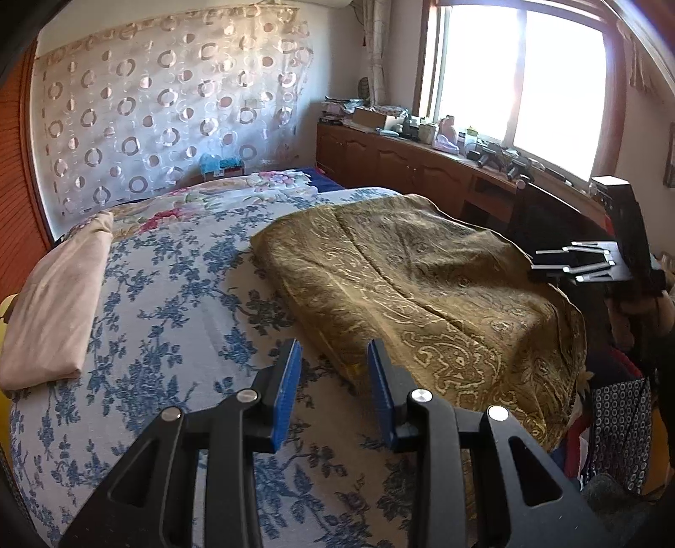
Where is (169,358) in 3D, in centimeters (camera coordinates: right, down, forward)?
(-14.0, 6.6, 18.0)

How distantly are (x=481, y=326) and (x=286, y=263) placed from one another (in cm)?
18.8

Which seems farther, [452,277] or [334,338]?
[452,277]

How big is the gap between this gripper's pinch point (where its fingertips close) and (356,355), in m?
0.048

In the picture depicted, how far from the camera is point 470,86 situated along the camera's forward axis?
1.261 m

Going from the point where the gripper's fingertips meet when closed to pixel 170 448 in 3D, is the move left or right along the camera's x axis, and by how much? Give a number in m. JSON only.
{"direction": "left", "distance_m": 0.044}

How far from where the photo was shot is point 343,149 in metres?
1.877

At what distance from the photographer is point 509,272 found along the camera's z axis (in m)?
0.249

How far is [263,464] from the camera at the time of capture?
13.2 centimetres

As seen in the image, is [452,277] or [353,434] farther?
[452,277]

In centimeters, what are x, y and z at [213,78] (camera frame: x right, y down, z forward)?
(-88.6, -147.5, 130.9)

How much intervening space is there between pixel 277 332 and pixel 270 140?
208.4cm

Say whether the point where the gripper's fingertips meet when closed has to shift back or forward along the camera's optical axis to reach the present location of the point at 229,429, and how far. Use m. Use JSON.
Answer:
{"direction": "back", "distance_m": 0.071}

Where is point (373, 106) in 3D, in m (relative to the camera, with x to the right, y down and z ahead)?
(0.318, -1.422, 1.756)

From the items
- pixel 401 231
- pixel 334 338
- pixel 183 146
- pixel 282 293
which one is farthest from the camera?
pixel 183 146

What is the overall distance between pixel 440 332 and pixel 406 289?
64mm

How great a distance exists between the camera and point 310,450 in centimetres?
14.3

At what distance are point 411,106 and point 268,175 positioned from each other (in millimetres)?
1265

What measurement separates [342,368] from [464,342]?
9.2 centimetres

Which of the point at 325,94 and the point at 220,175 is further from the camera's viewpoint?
the point at 325,94

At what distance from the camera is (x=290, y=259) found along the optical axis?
0.257m

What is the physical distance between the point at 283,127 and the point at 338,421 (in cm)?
220.6

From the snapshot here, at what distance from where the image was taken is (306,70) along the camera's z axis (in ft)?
5.324

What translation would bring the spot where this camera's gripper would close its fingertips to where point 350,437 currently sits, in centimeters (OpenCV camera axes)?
(1.1, 7.1, 2.2)

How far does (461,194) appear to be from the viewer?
120.8 centimetres

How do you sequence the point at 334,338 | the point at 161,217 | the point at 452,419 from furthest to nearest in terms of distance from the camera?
the point at 161,217 > the point at 334,338 > the point at 452,419

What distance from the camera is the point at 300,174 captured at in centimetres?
140.8
